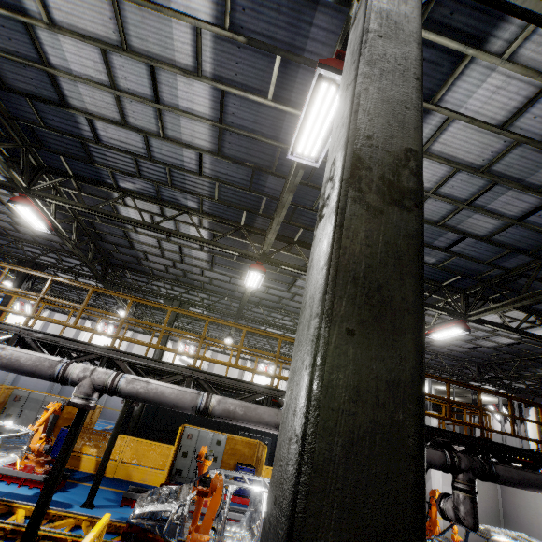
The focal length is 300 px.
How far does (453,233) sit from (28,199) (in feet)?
42.1

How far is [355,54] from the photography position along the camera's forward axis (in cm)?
203

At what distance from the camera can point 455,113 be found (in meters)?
5.46

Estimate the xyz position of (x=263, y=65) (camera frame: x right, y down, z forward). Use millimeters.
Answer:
(-145, -3737, 5490)

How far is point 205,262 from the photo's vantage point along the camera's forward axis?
44.7 feet

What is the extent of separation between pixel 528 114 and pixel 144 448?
16025 mm

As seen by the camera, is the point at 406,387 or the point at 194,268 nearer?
the point at 406,387

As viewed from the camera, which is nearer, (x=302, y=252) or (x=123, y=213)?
(x=302, y=252)

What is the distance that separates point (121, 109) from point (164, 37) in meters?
2.25

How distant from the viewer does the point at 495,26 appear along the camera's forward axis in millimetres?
4334

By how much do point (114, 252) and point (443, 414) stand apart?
16.7 metres

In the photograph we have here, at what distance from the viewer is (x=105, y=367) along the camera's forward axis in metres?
6.88

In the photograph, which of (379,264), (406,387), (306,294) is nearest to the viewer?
(406,387)

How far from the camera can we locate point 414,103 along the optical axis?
1764 mm

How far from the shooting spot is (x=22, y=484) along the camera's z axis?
935cm

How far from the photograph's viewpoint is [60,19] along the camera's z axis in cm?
550

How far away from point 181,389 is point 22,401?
1193 cm

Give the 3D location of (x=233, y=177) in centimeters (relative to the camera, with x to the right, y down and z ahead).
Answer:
(-105, -259, 830)

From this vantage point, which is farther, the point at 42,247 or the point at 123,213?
the point at 42,247

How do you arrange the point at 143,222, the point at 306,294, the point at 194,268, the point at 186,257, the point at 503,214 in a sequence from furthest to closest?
the point at 194,268 → the point at 186,257 → the point at 143,222 → the point at 503,214 → the point at 306,294

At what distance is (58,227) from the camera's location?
11.2 metres

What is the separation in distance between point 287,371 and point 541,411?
23787 millimetres

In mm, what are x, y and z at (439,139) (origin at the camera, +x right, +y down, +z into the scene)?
(3391, -2636, 6049)
